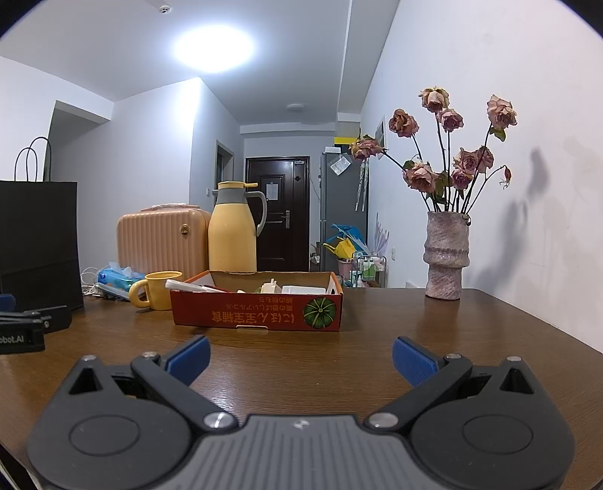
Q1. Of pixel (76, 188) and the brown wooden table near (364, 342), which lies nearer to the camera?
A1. The brown wooden table near (364, 342).

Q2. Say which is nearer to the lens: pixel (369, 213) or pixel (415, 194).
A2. Pixel (415, 194).

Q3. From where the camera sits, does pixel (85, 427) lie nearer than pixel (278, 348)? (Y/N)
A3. Y.

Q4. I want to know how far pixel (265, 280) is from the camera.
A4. 718 millimeters.

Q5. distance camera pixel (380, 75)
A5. 2085 millimeters.

